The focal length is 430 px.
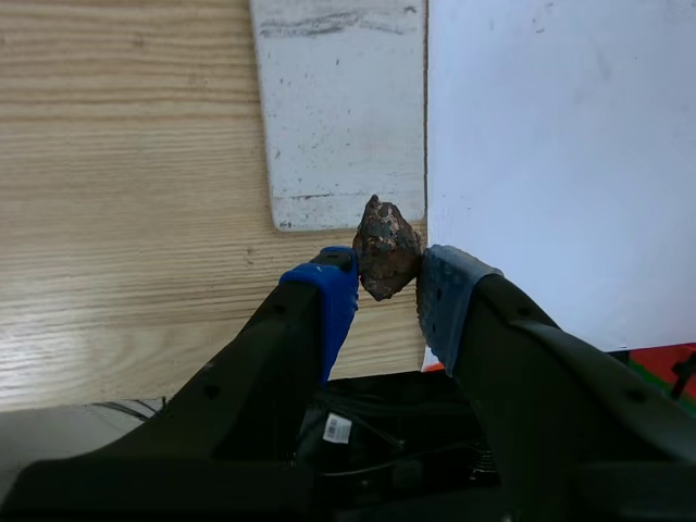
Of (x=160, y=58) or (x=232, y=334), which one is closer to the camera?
(x=160, y=58)

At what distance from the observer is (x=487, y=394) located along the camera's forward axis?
10.8 centimetres

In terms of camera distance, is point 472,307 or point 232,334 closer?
point 472,307

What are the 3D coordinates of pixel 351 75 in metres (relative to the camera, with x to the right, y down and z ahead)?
(0.000, -0.070, 0.153)

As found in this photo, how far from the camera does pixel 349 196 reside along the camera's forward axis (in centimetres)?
16.7

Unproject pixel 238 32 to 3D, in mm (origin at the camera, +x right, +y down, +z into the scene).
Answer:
(-41, -86, 154)

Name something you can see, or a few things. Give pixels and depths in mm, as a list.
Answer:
- streak plate (343, 121): 158 mm
- mineral (386, 248): 132 mm

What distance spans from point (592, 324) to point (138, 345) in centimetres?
22.0

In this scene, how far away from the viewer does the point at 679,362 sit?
239 millimetres

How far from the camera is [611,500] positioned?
0.165 feet

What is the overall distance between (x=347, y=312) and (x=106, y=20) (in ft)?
0.432

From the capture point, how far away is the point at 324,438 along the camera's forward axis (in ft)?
1.419

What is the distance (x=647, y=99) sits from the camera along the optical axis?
185mm

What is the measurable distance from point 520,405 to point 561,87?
0.472 feet

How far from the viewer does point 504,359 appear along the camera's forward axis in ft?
0.325

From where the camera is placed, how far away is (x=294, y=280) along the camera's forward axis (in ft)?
0.370

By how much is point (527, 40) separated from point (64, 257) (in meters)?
0.204

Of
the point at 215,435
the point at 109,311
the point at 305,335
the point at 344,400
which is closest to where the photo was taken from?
the point at 215,435
